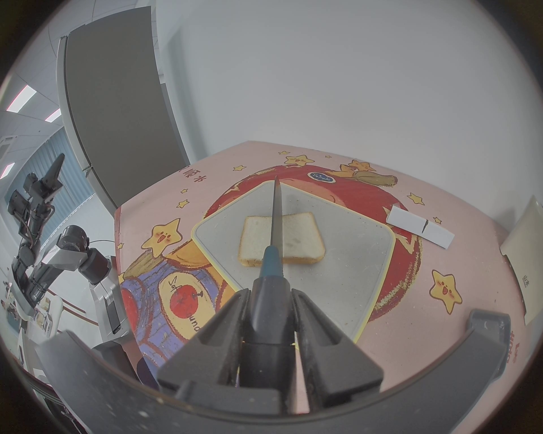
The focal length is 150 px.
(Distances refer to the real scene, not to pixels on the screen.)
The vector from the point at (333, 217) to the point at (178, 297) has a length of 0.24 m.
The point at (285, 156) lies at roughly 0.43 m from the camera.
Of the pair the point at (226, 234) and the point at (178, 297), the one farther out is the point at (226, 234).
Depth-wise, the point at (333, 217) exceeds the point at (368, 239) by 0.04 m.
The range from the camera to the point at (203, 135) is 0.82 m.
